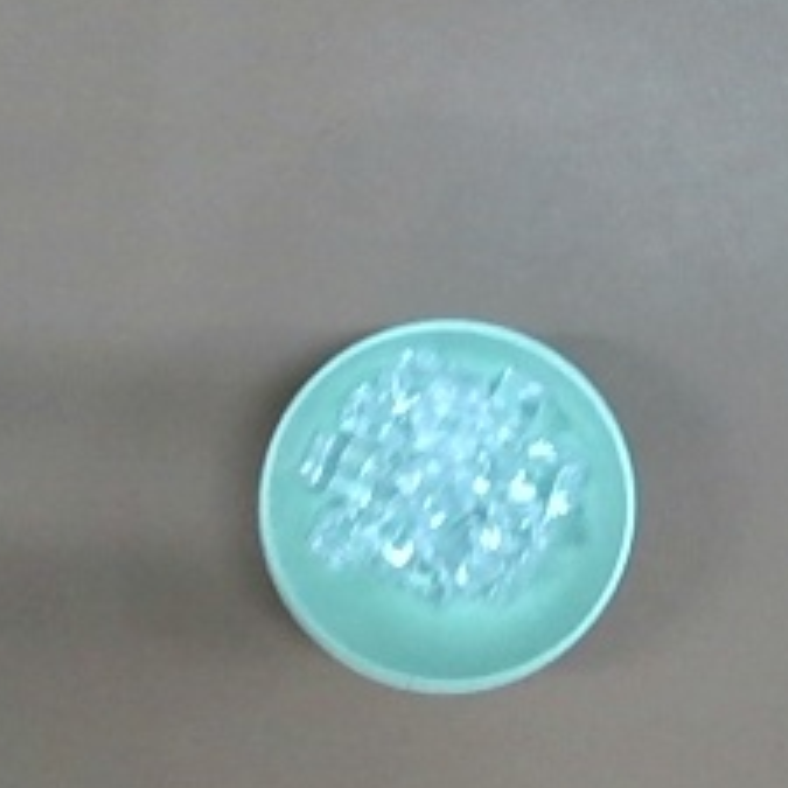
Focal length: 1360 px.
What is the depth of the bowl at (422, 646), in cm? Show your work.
Physical size ≈ 13.6 cm
Edges: (260, 506), (635, 506)
Apparent size = 635 - 260 = 375 px
Depth = focal length * physical size / apparent size = 1360 * 13.6 / 375 = 49.3 cm
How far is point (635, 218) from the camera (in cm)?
52.6
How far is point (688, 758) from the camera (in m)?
0.548
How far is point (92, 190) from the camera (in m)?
0.526
